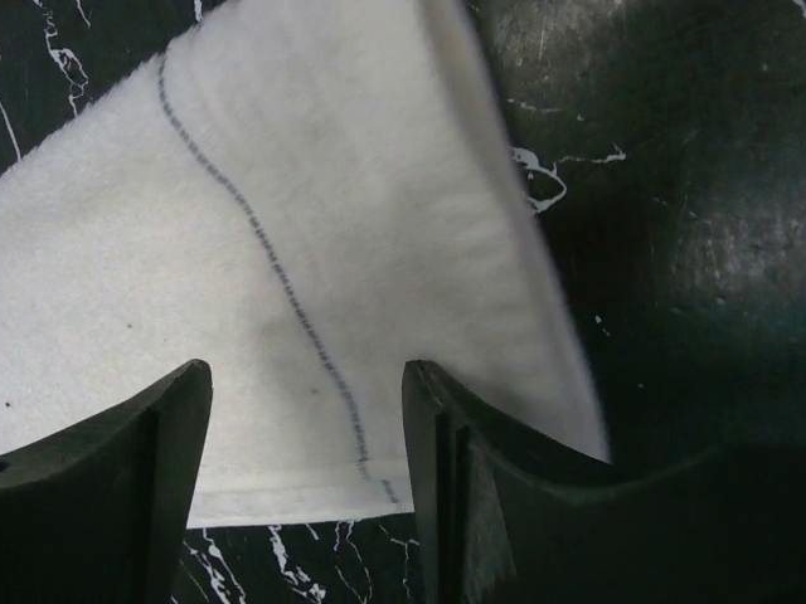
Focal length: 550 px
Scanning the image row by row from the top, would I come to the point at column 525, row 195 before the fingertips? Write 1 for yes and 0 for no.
1
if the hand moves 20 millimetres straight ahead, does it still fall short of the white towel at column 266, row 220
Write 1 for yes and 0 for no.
1
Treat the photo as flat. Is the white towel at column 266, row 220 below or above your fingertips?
above
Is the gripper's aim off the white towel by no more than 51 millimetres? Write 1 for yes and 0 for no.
1
